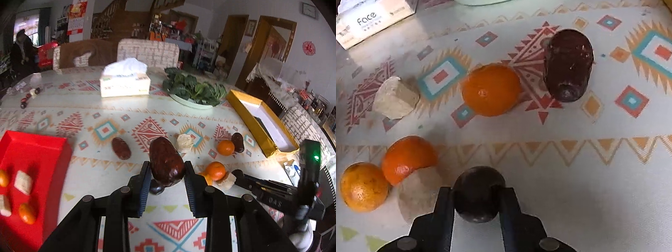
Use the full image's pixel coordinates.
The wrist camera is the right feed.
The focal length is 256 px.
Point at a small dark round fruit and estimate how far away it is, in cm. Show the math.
Location: (480, 193)
Endpoints: (469, 222), (484, 166)
Span in the image = √((484 - 469)² + (222 - 166)²) = 58 px
Real span ≈ 2.9 cm
Depth = focal length × real span / span in the image = 256 × 2.9 / 58 = 12.8 cm
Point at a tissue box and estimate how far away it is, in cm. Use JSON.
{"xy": [376, 12], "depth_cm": 33.6}
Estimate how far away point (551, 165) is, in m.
0.134
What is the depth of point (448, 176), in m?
0.157
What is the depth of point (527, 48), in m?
0.200
